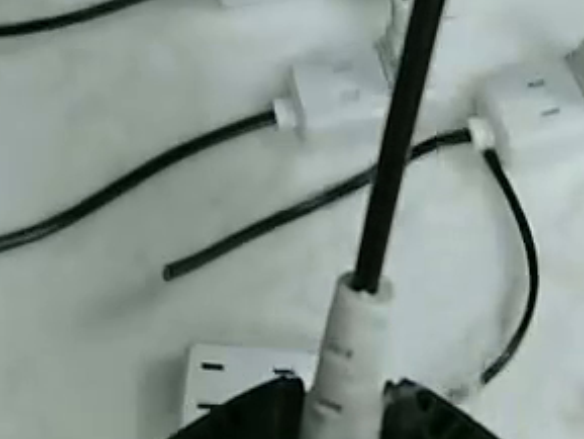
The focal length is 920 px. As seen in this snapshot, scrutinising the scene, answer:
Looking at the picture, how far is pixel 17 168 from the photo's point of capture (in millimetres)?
337

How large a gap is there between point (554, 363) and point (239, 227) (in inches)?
4.54

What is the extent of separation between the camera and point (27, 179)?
1.098ft

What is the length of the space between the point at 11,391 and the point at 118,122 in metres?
0.104

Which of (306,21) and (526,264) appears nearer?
(526,264)

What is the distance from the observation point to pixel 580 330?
0.958ft

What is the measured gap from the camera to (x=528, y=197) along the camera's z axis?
31.5 cm

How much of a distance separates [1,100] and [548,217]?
0.204m

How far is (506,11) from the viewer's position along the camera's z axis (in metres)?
0.350

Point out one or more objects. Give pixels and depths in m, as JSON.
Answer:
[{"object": "loose socket", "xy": [215, 377], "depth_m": 0.293}]

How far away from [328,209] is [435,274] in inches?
1.74

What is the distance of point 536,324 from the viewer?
0.294m

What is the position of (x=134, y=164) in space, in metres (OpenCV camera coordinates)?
(-0.056, -0.019, 0.334)

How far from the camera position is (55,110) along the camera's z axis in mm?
348

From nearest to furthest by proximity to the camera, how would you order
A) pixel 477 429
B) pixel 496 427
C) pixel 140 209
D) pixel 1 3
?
pixel 477 429, pixel 496 427, pixel 140 209, pixel 1 3

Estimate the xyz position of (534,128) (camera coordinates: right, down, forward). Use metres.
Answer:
(0.085, -0.032, 0.320)

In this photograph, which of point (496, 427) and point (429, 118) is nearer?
point (496, 427)

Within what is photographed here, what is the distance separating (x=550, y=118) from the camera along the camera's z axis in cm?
32.2
